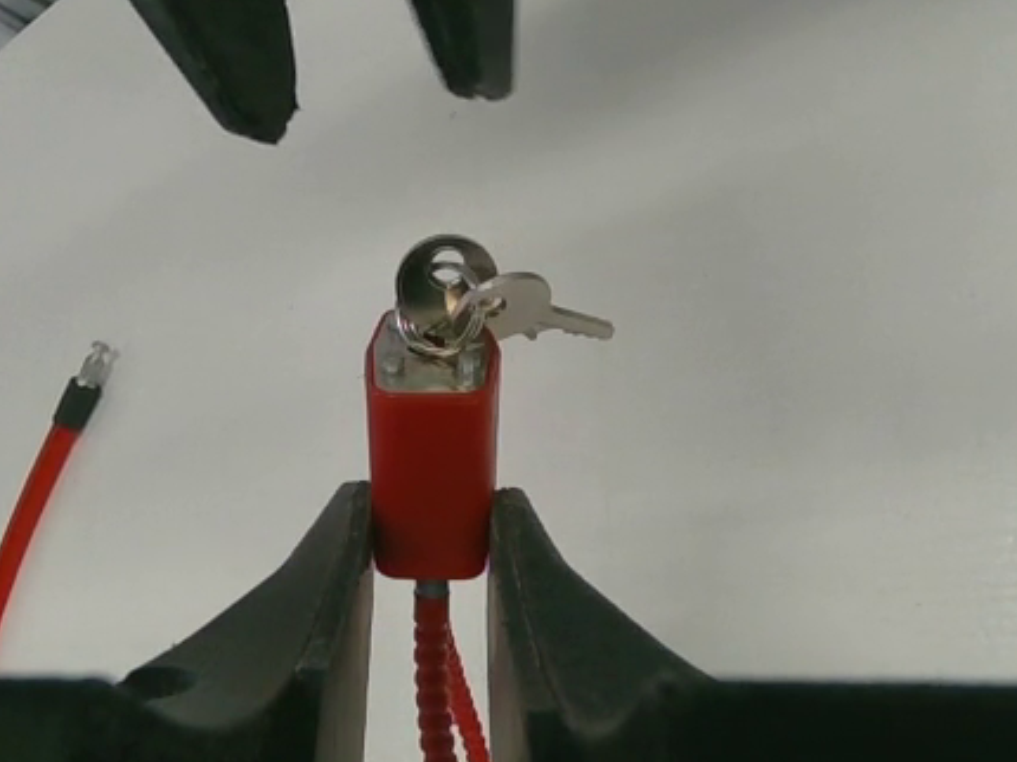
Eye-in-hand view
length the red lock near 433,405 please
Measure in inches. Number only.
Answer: 1.3
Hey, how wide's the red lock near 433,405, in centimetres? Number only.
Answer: 1.7
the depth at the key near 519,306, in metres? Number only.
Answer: 0.130
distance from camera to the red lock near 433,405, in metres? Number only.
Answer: 0.120
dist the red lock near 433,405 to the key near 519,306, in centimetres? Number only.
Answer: 2.0
